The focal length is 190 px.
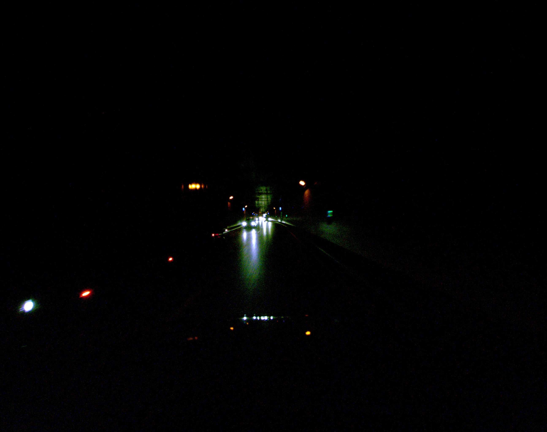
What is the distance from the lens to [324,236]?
35.2 feet

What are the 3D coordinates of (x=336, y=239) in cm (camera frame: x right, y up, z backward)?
(278, -94, -867)

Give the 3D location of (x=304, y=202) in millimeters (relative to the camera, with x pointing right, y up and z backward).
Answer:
(2737, 1445, -17565)

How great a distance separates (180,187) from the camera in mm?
4477

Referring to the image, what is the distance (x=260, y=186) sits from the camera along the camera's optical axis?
19241 millimetres

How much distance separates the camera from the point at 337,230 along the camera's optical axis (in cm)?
847

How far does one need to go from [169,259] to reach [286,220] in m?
31.6

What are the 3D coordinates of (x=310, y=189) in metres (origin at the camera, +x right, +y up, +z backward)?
(2.72, 2.15, -14.66)

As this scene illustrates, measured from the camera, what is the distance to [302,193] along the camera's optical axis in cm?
1891

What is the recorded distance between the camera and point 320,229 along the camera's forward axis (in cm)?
1157

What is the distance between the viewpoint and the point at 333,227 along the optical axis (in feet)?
29.7

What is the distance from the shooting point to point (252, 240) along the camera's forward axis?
13618 millimetres

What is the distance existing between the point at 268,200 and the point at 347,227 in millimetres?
28794

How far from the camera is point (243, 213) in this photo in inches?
1684
